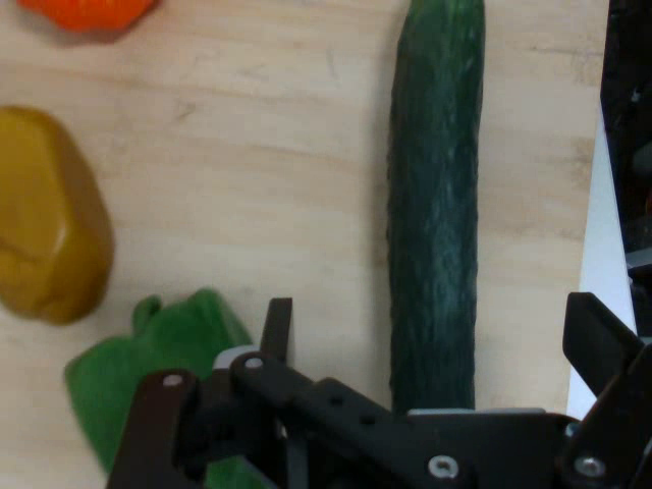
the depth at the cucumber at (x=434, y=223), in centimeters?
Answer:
~24.2 centimeters.
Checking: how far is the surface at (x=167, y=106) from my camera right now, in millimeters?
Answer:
~295 millimeters.
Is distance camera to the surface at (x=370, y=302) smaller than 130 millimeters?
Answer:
No.
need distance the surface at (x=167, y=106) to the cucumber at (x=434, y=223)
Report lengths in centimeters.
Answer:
~14.2 centimeters.
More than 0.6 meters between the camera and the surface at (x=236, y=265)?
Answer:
No.
